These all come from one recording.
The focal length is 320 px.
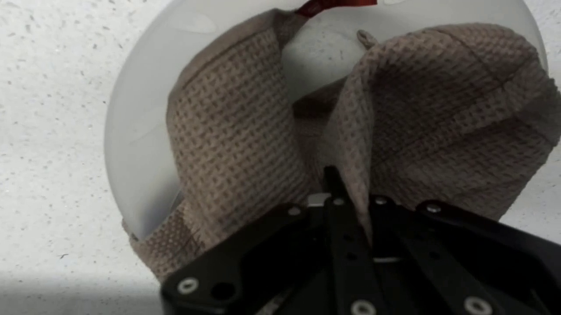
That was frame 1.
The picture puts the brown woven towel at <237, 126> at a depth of 13.8 centimetres.
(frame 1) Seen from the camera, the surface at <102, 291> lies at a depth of 31.2 centimetres.
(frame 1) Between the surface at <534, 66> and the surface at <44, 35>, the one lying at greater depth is the surface at <44, 35>.
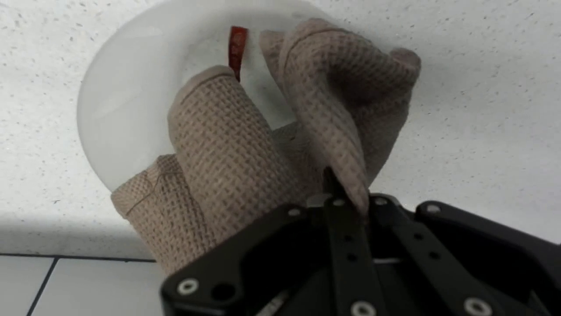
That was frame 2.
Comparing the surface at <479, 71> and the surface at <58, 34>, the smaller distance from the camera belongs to the surface at <58, 34>.
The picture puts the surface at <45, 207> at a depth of 35.5 centimetres.
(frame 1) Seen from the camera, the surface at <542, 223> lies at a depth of 32.4 centimetres.
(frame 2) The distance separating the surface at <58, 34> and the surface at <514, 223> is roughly 57.9 centimetres.
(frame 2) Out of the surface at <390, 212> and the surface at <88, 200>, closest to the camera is the surface at <390, 212>.
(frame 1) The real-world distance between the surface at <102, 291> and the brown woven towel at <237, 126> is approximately 27.6 centimetres.
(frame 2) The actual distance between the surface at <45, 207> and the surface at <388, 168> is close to 38.7 centimetres.
